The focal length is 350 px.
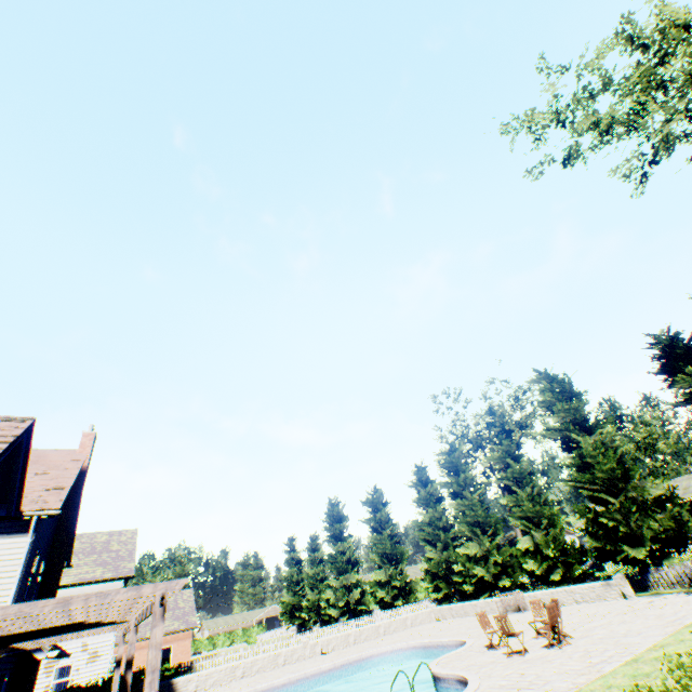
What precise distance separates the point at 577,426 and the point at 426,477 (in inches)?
600

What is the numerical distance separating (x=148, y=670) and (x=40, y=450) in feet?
59.0

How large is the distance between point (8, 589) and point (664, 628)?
20.5 meters

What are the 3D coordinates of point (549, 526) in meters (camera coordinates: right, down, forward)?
(13.95, 12.32, 23.69)

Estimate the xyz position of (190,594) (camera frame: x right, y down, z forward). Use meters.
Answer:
(-20.71, 33.13, 46.19)

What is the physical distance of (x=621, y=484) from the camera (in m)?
21.1

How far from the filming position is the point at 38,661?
1327 centimetres

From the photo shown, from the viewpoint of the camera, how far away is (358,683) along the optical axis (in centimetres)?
1802

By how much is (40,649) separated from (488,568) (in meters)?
25.6

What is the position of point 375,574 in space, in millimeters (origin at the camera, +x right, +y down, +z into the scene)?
(2949, 22678, 34312)

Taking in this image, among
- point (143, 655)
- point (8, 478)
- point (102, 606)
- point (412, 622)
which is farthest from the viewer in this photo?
point (143, 655)

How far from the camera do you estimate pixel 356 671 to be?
18.3 metres

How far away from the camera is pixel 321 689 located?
1717 cm

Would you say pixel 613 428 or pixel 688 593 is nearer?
pixel 688 593

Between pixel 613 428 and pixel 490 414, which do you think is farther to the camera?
pixel 490 414

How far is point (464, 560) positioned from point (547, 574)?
556 centimetres

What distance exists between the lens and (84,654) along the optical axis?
22984 millimetres

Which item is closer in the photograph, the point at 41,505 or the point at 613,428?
the point at 41,505

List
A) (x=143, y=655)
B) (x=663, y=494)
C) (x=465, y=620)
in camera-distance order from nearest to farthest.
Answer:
1. (x=663, y=494)
2. (x=465, y=620)
3. (x=143, y=655)

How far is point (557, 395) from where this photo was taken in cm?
2488

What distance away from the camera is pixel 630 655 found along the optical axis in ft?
29.1

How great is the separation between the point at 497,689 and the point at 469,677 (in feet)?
5.52

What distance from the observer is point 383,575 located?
109 ft
